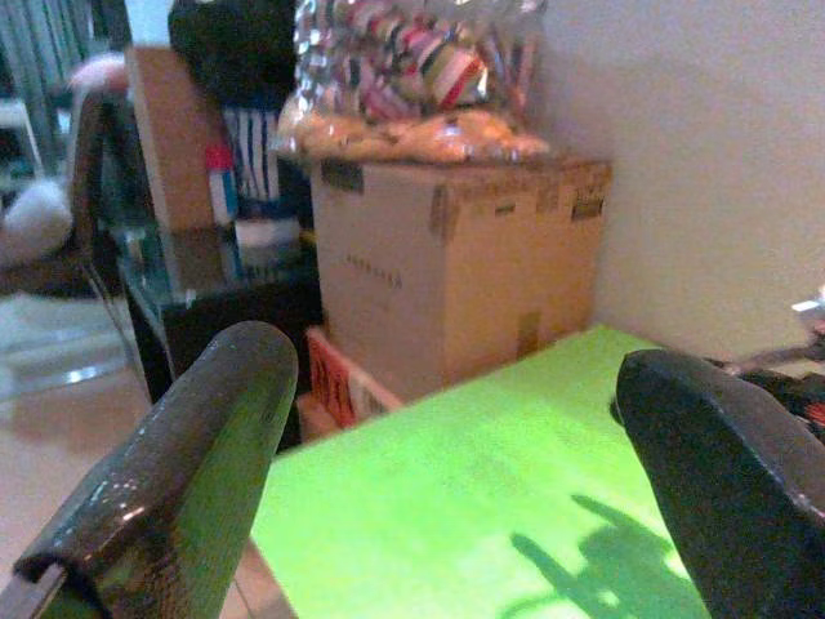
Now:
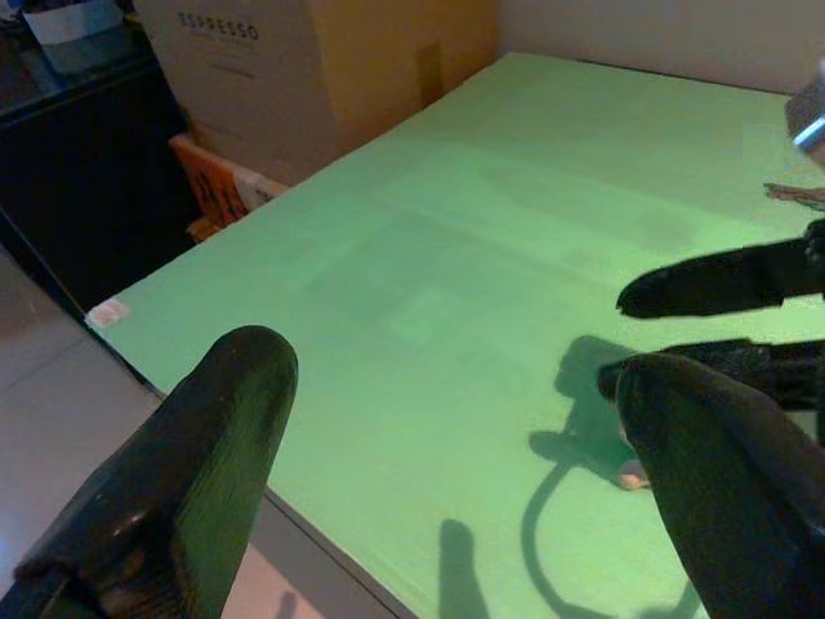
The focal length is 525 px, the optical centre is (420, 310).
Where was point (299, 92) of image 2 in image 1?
[422, 332]
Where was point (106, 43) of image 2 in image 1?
[283, 251]
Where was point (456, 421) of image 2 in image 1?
out of view
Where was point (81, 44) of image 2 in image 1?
[266, 250]
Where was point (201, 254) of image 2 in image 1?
[319, 451]
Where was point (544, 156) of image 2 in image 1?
[613, 431]
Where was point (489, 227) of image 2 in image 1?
[554, 488]
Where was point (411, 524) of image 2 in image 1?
out of view
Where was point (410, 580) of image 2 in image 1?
out of view
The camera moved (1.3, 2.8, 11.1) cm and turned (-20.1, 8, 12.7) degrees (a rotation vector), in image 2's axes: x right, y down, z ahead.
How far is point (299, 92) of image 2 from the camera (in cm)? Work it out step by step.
Match in image 1: (422, 332)
Lens distortion: small
Without the rotation = (422, 332) rotated by (20.1, -8, -12.7) degrees = (330, 151)
Disparity in y = 151 - 92 = 59 px
Pixels from centre = 151 - 310 = -159 px
Depth = (focal length * move down - pixels from centre * move ahead) / disparity = (525 * 2.8 - (-159) * 11.1) / 59 = (1470 - (-1764.9)) / 59 = 3234.9 / 59 = 54.8 cm
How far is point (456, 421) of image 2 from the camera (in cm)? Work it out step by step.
Match in image 1: out of view, so can't triangulate
Depth by eye ≈ 27.9 cm
